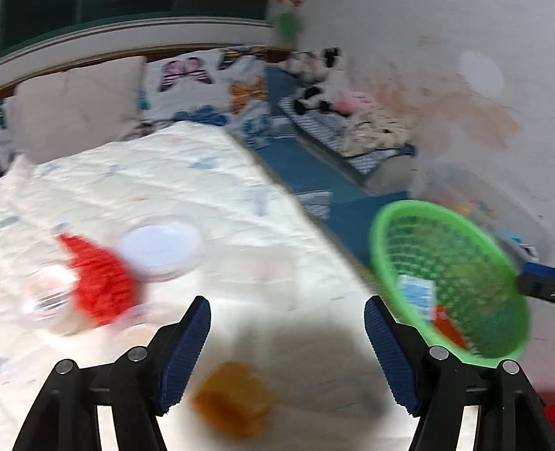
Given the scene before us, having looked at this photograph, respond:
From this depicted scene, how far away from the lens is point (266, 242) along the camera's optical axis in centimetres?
27.5

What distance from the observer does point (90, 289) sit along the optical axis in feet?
0.50

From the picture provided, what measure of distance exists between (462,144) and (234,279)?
0.96 meters

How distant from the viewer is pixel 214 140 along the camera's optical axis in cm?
45.8

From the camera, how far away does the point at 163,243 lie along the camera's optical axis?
255 millimetres

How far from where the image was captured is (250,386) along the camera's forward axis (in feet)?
0.48

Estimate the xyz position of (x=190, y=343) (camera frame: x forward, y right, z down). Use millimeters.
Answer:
(86, -31, 41)

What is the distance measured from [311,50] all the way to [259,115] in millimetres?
548

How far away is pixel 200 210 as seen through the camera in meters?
0.30

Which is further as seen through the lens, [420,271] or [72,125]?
[72,125]

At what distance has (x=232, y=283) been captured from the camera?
9.09 inches

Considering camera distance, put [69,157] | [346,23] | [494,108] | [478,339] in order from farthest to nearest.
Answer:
[346,23] > [494,108] > [69,157] > [478,339]

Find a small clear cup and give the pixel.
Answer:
(49, 299)

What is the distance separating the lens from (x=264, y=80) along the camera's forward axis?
1.12 metres

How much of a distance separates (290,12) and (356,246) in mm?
1608

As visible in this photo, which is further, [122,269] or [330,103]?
[330,103]

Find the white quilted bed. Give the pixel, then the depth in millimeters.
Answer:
(163, 204), 304 millimeters

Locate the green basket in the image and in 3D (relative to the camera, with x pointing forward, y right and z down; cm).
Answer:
[503, 301], at (29.3, 34.0, 11.4)

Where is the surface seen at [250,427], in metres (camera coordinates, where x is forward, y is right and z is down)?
(0.130, -0.017, 0.121)

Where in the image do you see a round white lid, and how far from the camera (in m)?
(161, 250), 0.248 m

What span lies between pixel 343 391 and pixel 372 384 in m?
0.02
